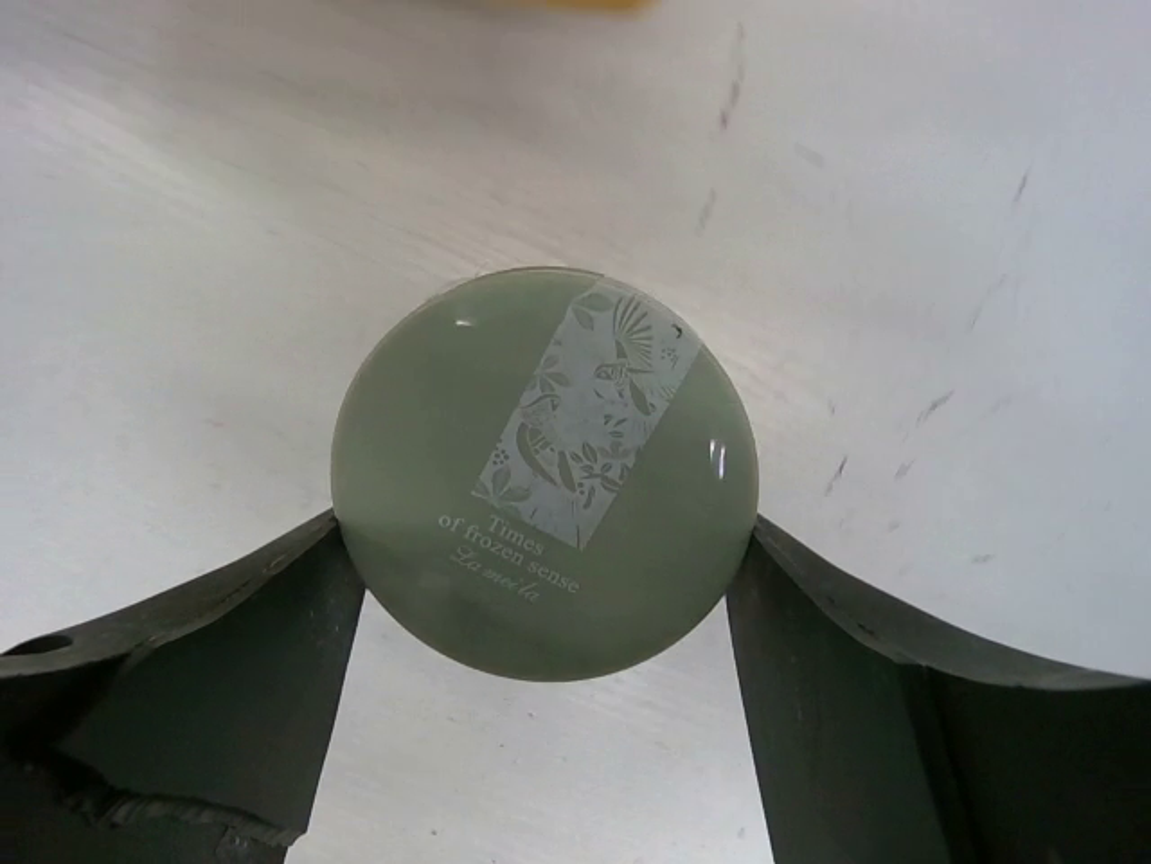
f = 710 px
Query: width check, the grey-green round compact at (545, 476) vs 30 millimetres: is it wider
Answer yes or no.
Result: Yes.
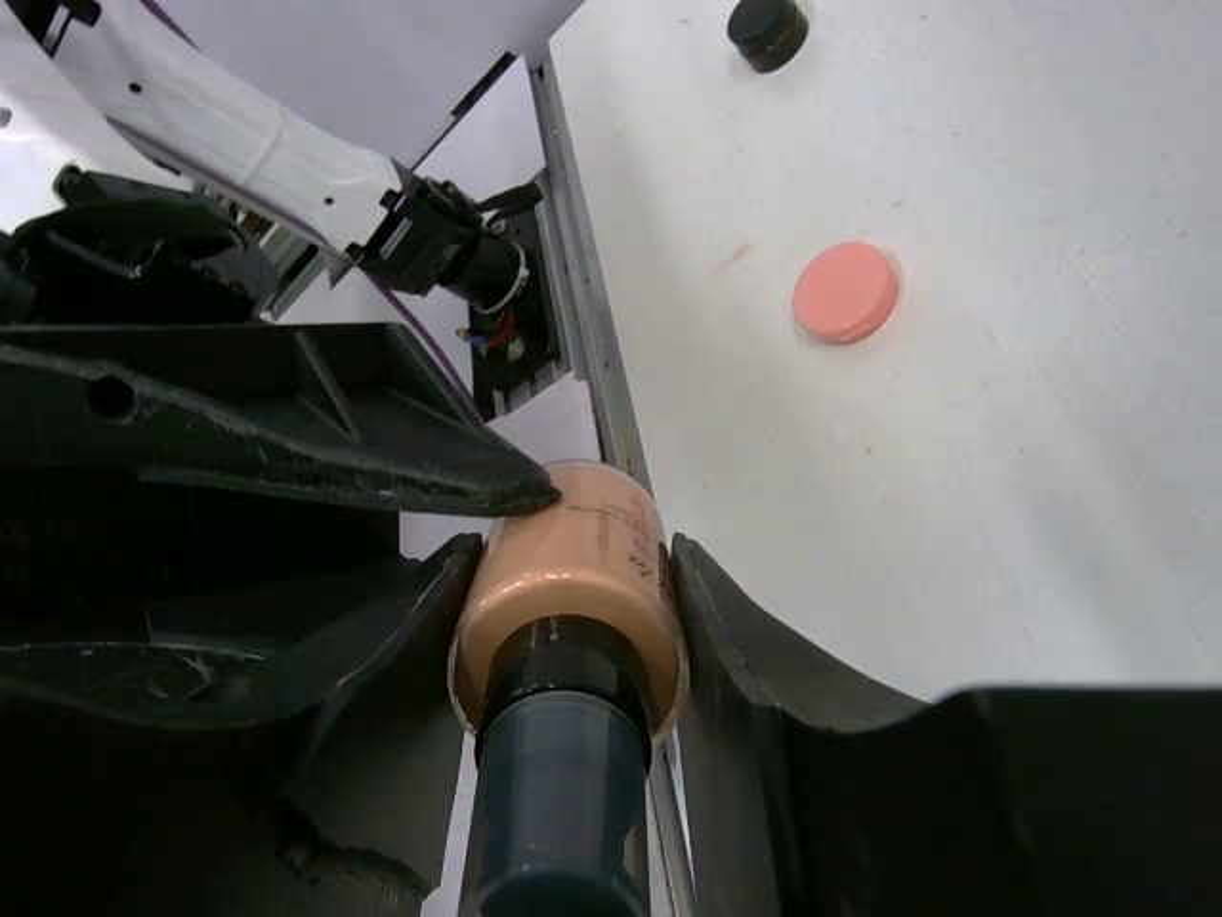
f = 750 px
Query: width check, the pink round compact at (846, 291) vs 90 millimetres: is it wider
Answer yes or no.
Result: No.
